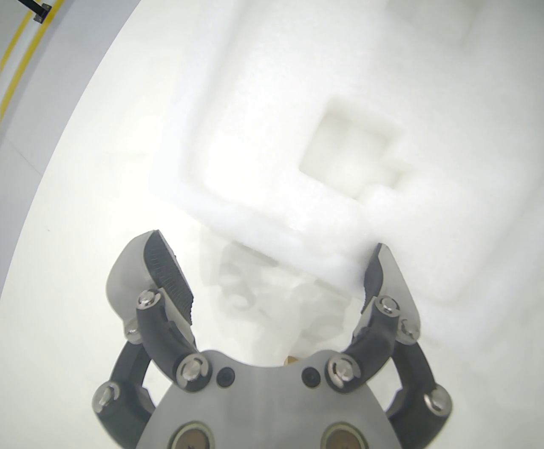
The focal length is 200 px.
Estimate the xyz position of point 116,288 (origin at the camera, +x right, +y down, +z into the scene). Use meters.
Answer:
(-0.060, 0.022, 0.079)

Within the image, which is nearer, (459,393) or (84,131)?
(459,393)

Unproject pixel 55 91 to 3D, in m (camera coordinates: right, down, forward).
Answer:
(-0.194, -0.130, 0.167)

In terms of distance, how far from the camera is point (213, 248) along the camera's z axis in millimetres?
155

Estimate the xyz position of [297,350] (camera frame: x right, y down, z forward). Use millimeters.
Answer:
(23, 89, 152)

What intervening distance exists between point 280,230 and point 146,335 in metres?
0.09

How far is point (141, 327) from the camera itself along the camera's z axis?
2.74 inches

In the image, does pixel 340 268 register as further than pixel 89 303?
No

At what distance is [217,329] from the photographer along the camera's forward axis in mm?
159

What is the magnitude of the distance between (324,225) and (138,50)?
201 millimetres

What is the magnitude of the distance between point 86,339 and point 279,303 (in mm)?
185

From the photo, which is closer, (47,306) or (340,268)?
(340,268)

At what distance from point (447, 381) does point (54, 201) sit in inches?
14.04

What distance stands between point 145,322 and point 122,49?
0.706ft

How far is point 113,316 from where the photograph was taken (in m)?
0.17

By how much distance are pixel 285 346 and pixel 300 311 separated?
3.1 cm

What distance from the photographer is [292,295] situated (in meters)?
0.15

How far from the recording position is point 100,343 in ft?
0.57

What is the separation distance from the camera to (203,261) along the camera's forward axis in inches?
6.17

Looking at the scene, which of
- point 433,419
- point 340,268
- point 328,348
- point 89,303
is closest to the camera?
point 433,419

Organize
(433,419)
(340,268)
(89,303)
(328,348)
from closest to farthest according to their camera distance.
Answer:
(433,419) → (340,268) → (328,348) → (89,303)

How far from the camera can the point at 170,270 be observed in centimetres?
9.9

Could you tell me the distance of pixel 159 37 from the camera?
14.9 cm
